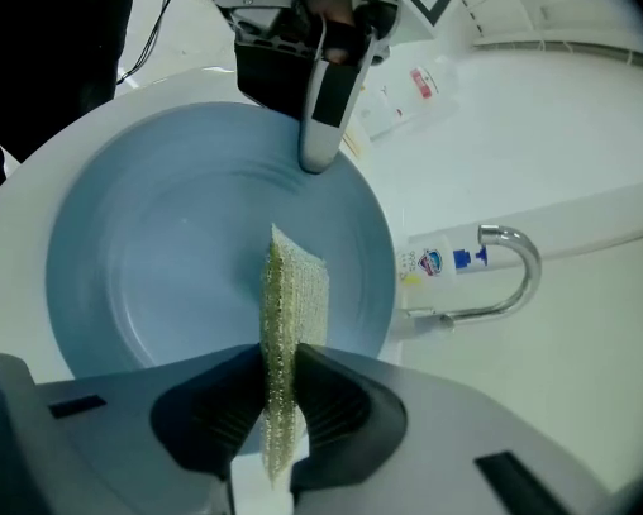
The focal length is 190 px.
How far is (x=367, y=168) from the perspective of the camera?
50.5 cm

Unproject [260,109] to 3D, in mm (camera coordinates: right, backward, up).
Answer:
(-38, -104, 100)

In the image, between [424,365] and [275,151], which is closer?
[275,151]

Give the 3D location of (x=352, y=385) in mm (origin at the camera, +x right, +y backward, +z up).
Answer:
(13, -65, -48)

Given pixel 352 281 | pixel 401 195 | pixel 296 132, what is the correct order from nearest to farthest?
pixel 296 132 → pixel 352 281 → pixel 401 195

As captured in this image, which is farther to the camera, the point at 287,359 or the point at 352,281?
the point at 352,281

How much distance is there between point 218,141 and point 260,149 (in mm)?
30

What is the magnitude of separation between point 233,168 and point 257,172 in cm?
2.0

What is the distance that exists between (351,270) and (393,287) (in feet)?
0.132

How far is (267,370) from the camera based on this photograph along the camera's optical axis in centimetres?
8.7

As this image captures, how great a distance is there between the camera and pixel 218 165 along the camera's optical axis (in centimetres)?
10.7

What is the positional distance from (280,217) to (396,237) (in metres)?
0.398

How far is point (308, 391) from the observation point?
8.5 centimetres

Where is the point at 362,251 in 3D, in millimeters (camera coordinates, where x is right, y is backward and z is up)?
(36, -166, 5)

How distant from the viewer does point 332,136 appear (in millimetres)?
115

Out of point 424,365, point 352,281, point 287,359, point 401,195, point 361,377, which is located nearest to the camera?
point 361,377

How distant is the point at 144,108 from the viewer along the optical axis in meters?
0.108

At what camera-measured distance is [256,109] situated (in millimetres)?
103

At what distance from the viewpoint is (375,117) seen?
1023 millimetres

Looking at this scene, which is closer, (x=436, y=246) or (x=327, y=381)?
(x=327, y=381)

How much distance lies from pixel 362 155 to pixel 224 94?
1.265 ft

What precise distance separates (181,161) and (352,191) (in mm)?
128

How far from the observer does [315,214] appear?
0.518 feet
